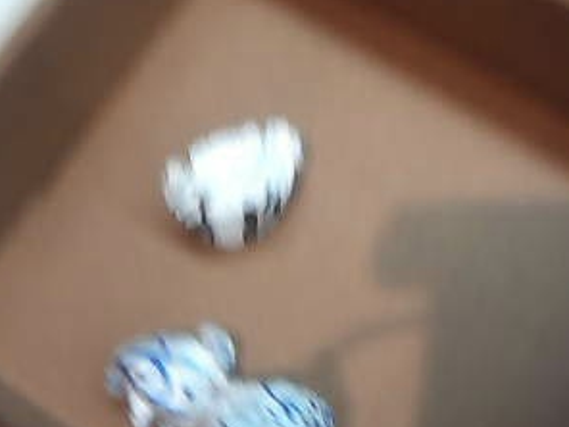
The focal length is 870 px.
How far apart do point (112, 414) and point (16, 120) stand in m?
0.10

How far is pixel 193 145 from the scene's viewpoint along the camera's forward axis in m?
0.30

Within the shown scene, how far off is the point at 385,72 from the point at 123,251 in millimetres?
106

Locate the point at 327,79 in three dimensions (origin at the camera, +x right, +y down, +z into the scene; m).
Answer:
(0.015, -0.046, 0.298)

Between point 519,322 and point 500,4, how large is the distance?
9.8 centimetres

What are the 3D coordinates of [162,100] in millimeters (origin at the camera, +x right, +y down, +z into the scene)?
(-42, -39, 306)

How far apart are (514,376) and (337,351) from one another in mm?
55

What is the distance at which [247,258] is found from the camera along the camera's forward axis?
0.943 ft

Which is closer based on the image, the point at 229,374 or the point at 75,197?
the point at 229,374

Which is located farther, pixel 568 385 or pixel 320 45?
pixel 320 45

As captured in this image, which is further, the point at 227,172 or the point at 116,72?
the point at 116,72

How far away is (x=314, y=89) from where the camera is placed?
29.8 centimetres

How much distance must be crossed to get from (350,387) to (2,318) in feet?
0.38

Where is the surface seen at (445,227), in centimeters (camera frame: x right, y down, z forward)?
(5.2, 0.5, 28.0)

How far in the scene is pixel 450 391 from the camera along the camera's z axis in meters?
0.27

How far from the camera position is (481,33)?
0.889ft

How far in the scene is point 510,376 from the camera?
10.51 inches

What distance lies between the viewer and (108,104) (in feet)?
1.01

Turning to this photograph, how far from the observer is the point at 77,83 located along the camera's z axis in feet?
0.96

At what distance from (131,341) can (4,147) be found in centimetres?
7.3

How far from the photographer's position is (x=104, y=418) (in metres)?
0.28
